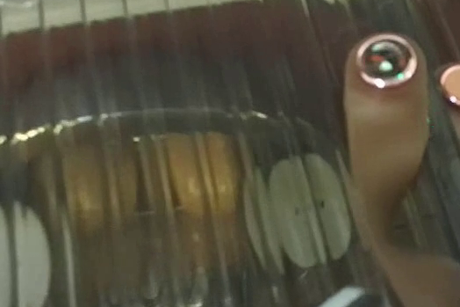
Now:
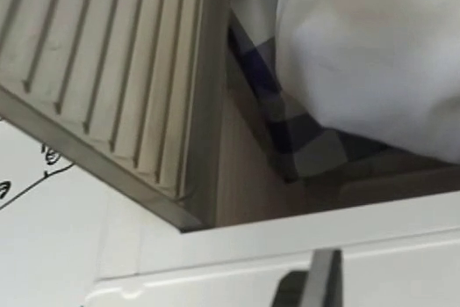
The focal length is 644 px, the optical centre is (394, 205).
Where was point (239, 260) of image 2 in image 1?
out of view
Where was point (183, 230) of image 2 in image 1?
out of view
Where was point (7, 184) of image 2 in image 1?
out of view
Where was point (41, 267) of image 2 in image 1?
out of view
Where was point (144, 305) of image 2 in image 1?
out of view
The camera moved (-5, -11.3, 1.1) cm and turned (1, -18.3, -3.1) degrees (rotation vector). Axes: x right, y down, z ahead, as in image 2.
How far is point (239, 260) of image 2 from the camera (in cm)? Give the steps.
Same point in image 1: out of view, so can't triangulate
Depth: about 23.6 cm
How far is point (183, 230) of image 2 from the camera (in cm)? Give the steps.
Same point in image 1: out of view, so can't triangulate
Depth: about 25.0 cm
